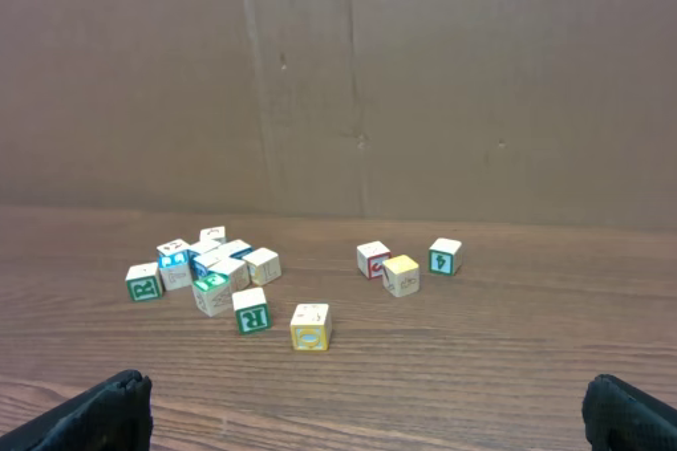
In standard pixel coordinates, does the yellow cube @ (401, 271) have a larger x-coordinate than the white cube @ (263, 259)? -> Yes
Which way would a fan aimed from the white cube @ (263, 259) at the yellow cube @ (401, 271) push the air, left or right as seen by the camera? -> Right
